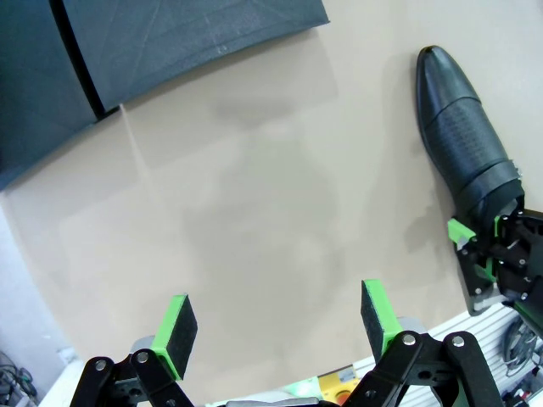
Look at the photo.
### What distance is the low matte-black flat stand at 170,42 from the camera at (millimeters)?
225 millimeters

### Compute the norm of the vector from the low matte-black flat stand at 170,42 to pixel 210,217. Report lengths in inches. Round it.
7 inches

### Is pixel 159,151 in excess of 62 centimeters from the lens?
no

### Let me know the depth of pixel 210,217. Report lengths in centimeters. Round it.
33 centimeters

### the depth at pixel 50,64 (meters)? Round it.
0.21 meters

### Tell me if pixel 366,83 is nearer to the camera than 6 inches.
no

